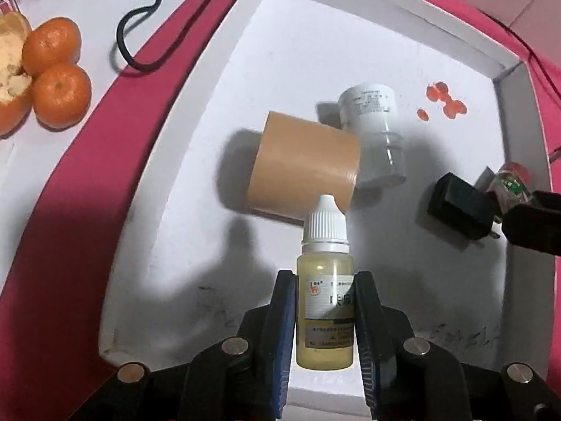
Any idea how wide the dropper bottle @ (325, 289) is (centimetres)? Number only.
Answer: 1.9
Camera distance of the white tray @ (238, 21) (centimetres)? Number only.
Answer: 20.7
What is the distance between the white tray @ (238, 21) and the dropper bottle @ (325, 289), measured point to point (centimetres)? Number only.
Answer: 18.9
